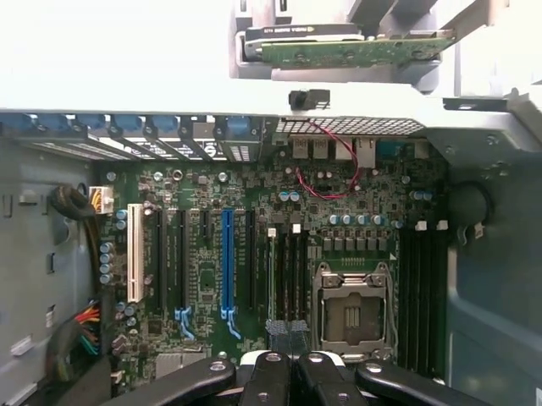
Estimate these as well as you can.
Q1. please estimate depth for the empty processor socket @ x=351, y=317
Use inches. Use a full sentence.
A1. From the viewpoint of this photo, the empty processor socket @ x=351, y=317 is 12.3 inches away.

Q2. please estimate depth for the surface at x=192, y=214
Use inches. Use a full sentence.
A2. From the viewpoint of this photo, the surface at x=192, y=214 is 12.1 inches away.

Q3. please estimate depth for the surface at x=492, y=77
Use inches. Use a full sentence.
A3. From the viewpoint of this photo, the surface at x=492, y=77 is 12.9 inches away.

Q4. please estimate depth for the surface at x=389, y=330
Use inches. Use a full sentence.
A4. From the viewpoint of this photo, the surface at x=389, y=330 is 12.4 inches away.

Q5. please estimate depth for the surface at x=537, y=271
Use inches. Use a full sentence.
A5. From the viewpoint of this photo, the surface at x=537, y=271 is 8.7 inches away.

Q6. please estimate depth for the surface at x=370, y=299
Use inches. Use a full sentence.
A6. From the viewpoint of this photo, the surface at x=370, y=299 is 12.4 inches away.

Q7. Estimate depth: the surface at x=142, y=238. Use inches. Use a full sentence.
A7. The range from the camera to the surface at x=142, y=238 is 11.9 inches.

